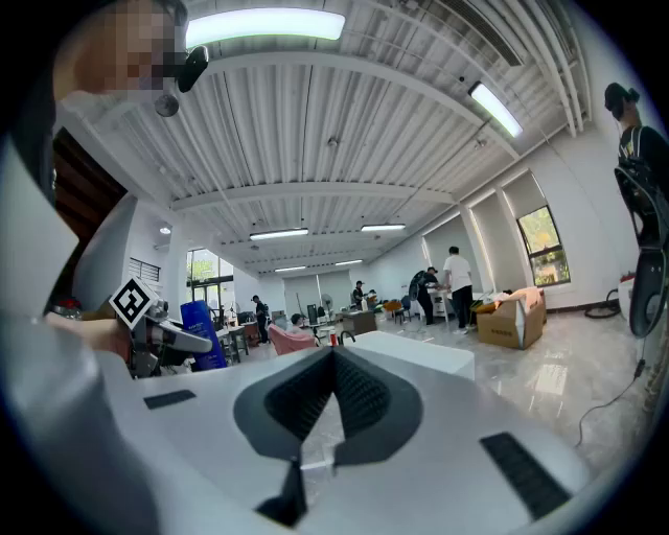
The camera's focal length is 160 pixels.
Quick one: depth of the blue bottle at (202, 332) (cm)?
21.2 centimeters
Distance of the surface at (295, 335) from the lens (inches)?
93.1 inches
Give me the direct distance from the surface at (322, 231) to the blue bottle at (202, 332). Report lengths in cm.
402.2 centimeters
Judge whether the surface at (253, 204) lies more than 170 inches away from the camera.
No
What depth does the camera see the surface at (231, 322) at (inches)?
195.2 inches
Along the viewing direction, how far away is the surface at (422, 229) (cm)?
461.3 centimeters
